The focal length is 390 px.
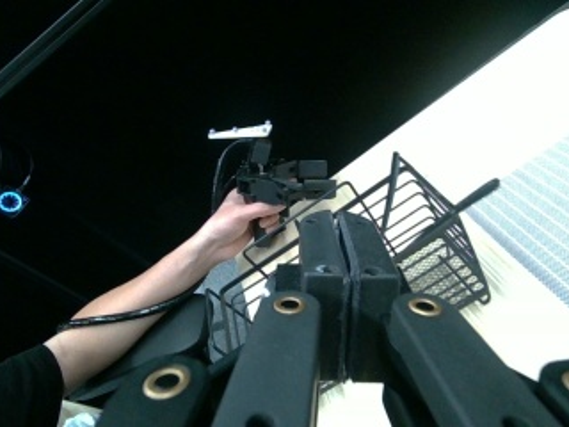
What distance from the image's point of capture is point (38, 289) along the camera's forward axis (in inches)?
44.95

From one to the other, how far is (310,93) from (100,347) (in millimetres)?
884

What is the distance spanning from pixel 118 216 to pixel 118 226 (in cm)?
4.6

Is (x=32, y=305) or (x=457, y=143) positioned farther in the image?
(x=32, y=305)

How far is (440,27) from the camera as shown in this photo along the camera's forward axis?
1.130 m

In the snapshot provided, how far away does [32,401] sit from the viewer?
445 mm

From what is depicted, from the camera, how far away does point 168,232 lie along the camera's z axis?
136.4cm

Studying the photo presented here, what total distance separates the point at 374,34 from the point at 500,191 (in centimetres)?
83.2

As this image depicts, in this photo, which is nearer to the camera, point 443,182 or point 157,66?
point 443,182

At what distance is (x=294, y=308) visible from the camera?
0.071m

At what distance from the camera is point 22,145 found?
105.2 cm

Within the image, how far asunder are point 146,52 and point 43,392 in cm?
79.4

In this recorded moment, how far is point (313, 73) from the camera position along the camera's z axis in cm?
110.3

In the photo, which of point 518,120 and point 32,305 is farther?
point 32,305

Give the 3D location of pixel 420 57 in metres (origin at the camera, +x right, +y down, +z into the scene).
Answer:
(0.417, -0.477, 1.169)

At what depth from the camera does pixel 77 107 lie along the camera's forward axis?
101.4cm

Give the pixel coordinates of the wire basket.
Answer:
[415,241]

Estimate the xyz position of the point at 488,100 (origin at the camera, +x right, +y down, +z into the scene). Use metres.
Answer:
(0.269, -0.149, 0.501)
